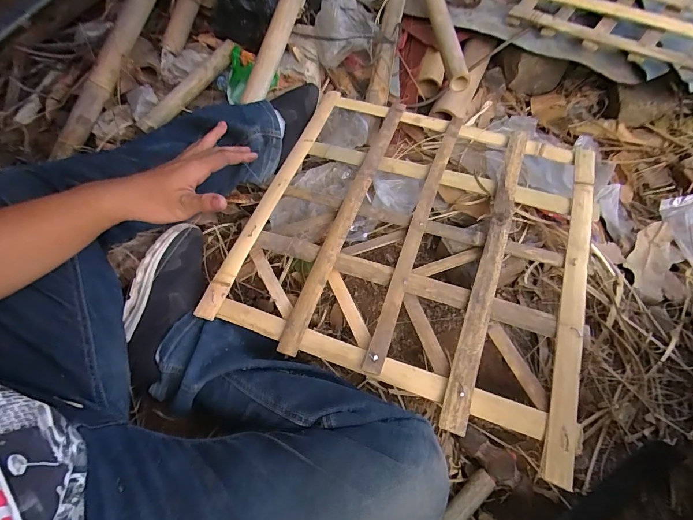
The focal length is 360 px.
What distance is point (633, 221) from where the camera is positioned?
2.277ft

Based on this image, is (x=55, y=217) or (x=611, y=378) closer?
(x=55, y=217)

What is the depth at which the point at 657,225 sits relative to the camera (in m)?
0.64

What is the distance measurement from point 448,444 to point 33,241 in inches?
20.66

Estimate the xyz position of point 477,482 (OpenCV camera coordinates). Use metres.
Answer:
(0.159, 0.271, 0.440)

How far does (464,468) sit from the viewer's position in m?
0.47

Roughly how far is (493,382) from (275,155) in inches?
20.73

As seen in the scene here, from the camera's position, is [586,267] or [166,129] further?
[166,129]

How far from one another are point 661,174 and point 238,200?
0.86m

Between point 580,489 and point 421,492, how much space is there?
264mm

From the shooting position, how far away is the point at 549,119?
88.4 cm

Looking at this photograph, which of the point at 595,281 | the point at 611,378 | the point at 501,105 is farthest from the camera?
the point at 501,105

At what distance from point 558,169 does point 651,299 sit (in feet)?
0.96

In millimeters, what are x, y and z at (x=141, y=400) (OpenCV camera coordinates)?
(-292, 201, 516)

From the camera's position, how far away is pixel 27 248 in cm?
33.8

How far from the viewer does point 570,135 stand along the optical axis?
0.82 meters

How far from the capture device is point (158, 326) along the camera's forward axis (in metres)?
0.52

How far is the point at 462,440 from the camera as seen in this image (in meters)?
0.47

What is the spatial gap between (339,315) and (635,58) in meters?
0.77

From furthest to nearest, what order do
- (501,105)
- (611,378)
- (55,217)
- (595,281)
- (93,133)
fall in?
(501,105), (93,133), (595,281), (611,378), (55,217)

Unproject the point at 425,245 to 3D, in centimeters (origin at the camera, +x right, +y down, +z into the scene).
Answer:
(14.2, -2.6, 64.9)

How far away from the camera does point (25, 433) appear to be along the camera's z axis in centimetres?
29.3

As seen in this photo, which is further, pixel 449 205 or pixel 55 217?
pixel 449 205
